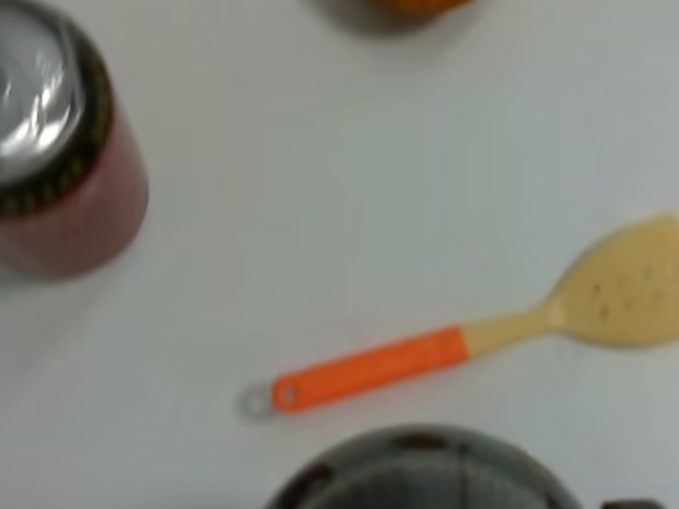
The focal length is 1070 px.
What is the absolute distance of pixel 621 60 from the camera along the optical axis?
0.365 meters

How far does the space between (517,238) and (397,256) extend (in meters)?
0.040

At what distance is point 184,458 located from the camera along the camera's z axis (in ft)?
1.066

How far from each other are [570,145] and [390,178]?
0.063 m

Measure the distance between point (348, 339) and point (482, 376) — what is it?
4.5cm

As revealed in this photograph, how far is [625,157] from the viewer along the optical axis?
0.358m

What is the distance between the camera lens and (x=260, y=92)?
0.349m

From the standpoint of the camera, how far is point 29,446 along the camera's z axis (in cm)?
32.2

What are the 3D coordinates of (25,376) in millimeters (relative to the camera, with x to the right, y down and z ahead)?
(-92, 36, 325)

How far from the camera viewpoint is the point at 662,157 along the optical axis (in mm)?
359

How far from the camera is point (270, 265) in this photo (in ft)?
1.109

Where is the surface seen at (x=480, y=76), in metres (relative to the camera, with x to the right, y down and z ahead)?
(0.047, -0.060, 0.358)

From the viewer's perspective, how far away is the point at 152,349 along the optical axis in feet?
1.083

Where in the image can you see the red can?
(9, 127)

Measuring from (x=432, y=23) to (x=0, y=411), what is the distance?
183 millimetres
